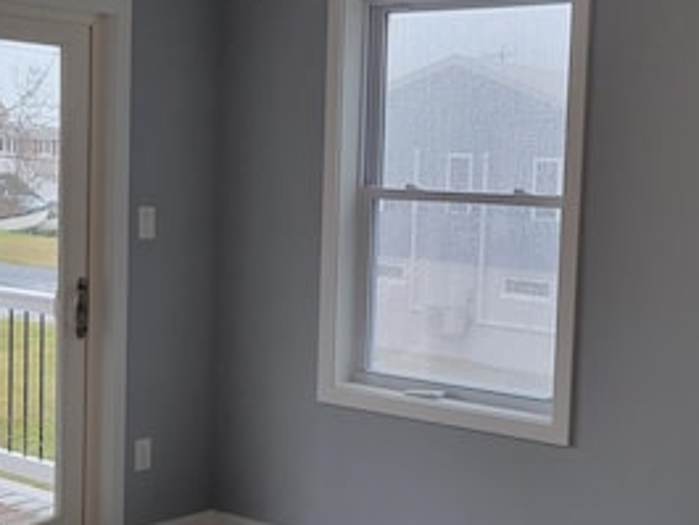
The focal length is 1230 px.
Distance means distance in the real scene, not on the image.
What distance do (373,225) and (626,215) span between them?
42.9 inches

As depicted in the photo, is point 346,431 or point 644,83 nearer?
point 644,83

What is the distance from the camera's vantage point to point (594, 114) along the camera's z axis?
3868 mm

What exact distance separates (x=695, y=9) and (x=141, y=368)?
2369 mm

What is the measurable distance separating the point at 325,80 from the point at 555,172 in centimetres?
99

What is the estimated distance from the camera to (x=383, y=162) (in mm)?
4562

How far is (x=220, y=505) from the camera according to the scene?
496 cm

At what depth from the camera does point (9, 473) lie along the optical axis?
4.36 m

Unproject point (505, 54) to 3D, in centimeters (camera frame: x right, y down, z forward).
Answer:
(53, -71, 419)

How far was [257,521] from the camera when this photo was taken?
483 centimetres

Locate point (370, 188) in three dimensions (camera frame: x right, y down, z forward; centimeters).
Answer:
(8, -27, 456)

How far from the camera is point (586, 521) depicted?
393cm

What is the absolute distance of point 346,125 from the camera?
14.9 feet

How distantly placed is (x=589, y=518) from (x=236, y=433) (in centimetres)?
157

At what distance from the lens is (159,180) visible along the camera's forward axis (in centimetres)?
467

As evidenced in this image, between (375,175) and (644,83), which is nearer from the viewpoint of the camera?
(644,83)

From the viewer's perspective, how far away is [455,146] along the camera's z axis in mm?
4344

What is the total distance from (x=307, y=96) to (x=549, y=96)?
3.26ft

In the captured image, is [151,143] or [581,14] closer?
[581,14]

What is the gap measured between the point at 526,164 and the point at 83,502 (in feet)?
6.73

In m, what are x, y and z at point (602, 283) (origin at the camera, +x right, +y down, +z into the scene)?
(0.80, 0.07, 3.87)
